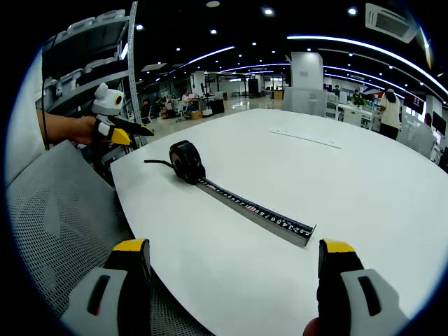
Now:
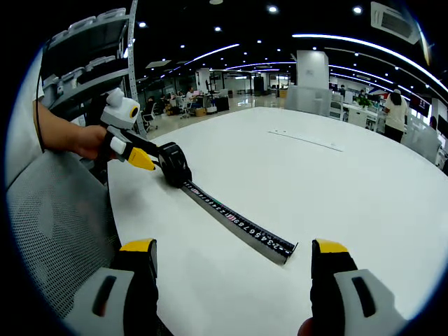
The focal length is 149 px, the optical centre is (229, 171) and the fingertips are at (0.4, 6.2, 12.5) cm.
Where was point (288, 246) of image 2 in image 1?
[307, 229]
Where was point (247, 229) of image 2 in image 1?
[268, 218]
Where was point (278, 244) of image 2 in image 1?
[298, 228]
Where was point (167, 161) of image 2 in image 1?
[182, 158]
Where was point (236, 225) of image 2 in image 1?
[257, 214]
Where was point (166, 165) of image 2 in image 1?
[180, 163]
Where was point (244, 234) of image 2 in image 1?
[266, 222]
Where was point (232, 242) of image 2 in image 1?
[253, 231]
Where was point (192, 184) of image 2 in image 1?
[206, 180]
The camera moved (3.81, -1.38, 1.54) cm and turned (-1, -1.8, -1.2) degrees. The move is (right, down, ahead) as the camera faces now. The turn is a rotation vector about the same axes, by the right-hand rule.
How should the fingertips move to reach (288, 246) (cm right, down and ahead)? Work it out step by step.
Match in image 1: (307, 229)
Lens distortion: too large to triangulate
Depth by eye ≈ 15.7 cm
Right of the camera ≈ 7.2 cm
Down from the camera ≈ 9.1 cm
Offset = (right, down, depth) − fingertips = (7.2, 9.1, 15.7) − (0.4, 6.2, 12.5) = (6.8, 2.9, 3.2) cm
Is that point where the fingertips would close? no
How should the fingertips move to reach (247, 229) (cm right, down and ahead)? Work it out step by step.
Match in image 1: (268, 218)
Lens distortion: small
Corrected for the turn = (268, 218) rotated by (1, 1.8, 1.2) degrees = (272, 216)
Parallax in x = 272 − 247 = 25 px
Pixels from centre = 272 − 229 = 43 px
Depth = (focal length × move right − pixels from centre × move ahead) / parallax = (149 × 3.81 − 43 × 1.54) / 25 = (567.69 − 66.22) / 25 = 501.47 / 25 = 20.1 cm
Right of the camera ≈ 2.5 cm
Down from the camera ≈ 8.3 cm
Offset = (right, down, depth) − fingertips = (2.5, 8.3, 20.1) − (0.4, 6.2, 12.5) = (2.1, 2.1, 7.6) cm
Is that point where the fingertips would close? no
